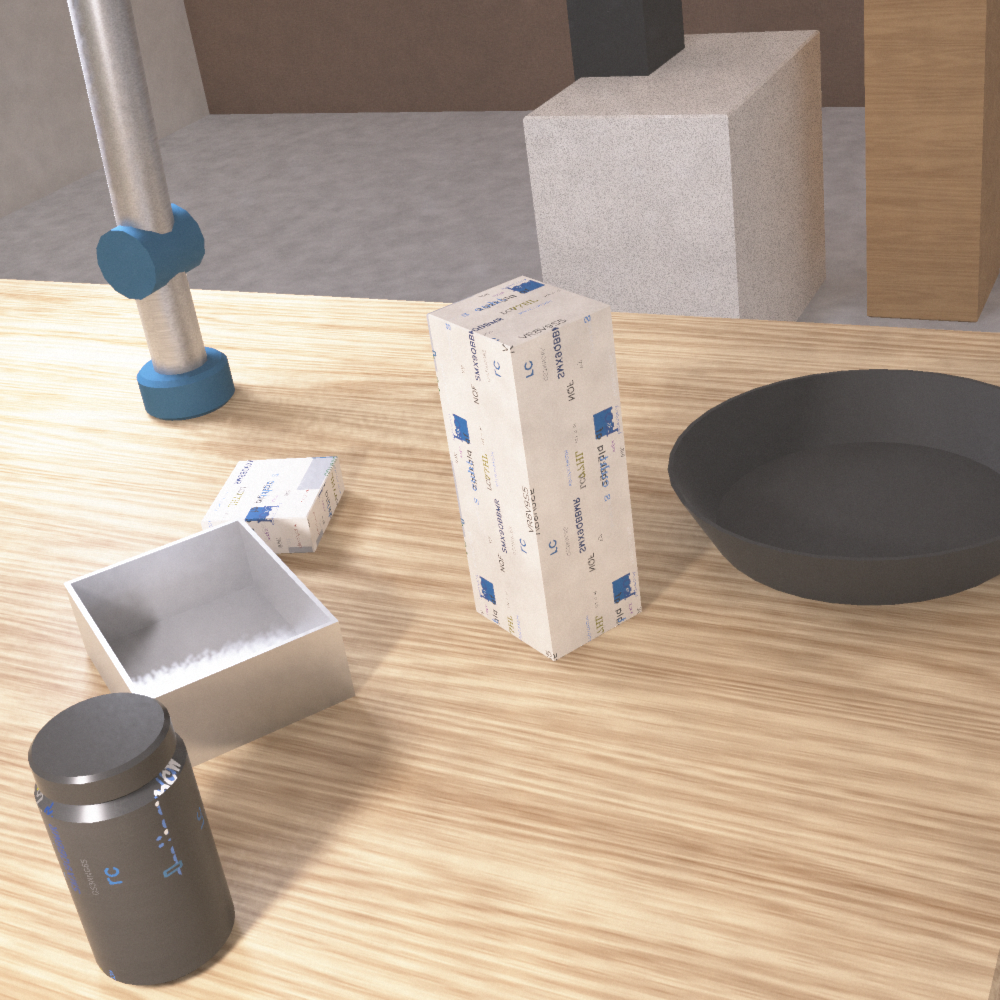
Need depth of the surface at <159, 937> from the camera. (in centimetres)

Approximately 61.8 centimeters.

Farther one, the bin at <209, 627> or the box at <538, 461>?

The bin.

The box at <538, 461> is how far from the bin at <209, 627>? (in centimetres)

Approximately 25.5 centimeters.

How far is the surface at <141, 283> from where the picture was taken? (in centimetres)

Approximately 110.5 centimeters.

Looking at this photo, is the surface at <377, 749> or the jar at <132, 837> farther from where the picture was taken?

The surface at <377, 749>.

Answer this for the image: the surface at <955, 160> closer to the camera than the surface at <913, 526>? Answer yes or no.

No.

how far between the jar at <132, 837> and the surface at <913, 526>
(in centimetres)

Approximately 50.2 centimeters.

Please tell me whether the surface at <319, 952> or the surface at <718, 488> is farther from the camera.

The surface at <718, 488>.

